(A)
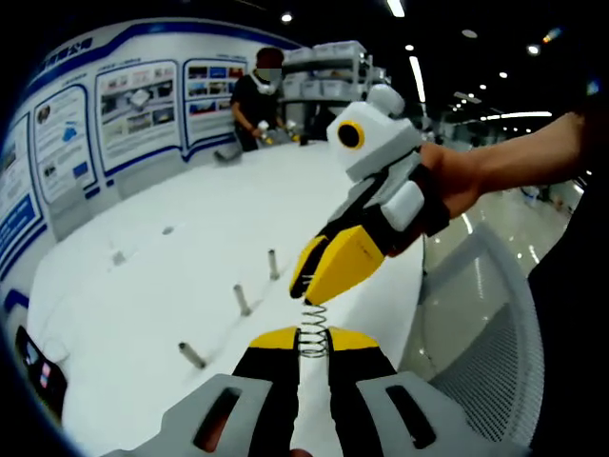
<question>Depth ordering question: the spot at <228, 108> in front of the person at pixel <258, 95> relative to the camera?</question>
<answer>No.</answer>
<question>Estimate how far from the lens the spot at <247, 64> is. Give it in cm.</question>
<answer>193.2</answer>
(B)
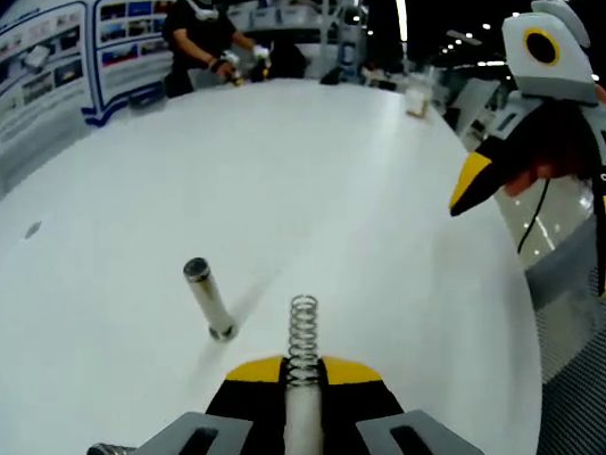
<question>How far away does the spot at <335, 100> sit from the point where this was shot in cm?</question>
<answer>71.6</answer>
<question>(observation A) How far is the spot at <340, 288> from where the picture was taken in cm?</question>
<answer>10.7</answer>
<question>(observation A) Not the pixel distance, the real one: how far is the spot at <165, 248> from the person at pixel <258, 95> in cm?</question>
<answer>138.9</answer>
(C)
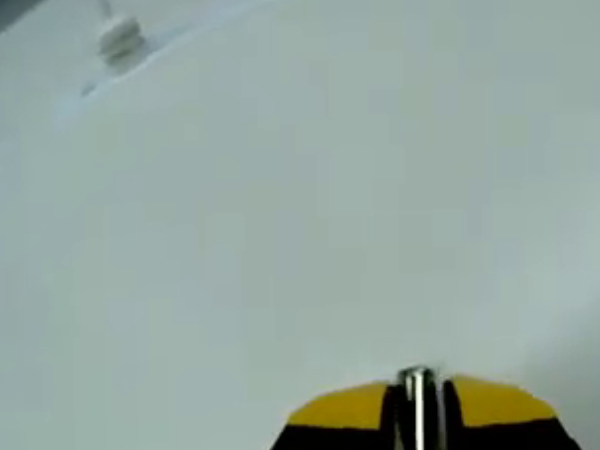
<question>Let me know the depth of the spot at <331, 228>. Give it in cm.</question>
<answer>16.4</answer>
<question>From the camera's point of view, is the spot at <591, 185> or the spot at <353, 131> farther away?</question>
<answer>spot at <353, 131></answer>
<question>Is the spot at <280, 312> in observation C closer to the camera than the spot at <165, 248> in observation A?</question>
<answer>Yes.</answer>
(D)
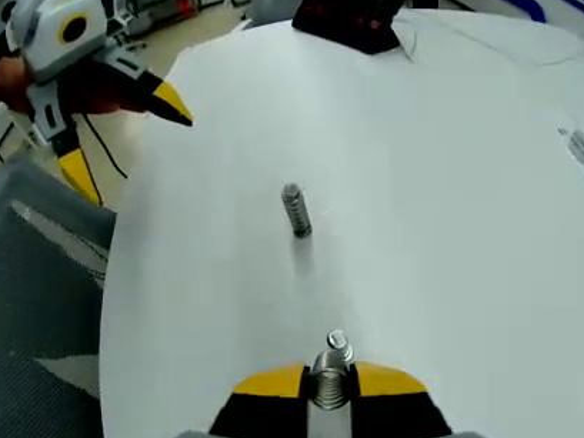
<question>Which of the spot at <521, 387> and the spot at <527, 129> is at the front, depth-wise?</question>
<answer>spot at <521, 387></answer>
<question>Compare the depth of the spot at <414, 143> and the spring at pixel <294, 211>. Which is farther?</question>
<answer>spot at <414, 143></answer>
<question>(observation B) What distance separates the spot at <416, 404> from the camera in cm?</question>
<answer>9.4</answer>
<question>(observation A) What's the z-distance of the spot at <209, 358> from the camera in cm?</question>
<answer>21.0</answer>
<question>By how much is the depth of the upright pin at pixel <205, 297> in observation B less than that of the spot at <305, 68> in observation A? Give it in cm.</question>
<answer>200.1</answer>
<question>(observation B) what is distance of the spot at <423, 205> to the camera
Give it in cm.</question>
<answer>24.4</answer>
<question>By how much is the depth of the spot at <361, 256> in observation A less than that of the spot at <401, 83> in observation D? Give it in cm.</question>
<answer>25.6</answer>
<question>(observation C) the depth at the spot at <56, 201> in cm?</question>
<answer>23.0</answer>
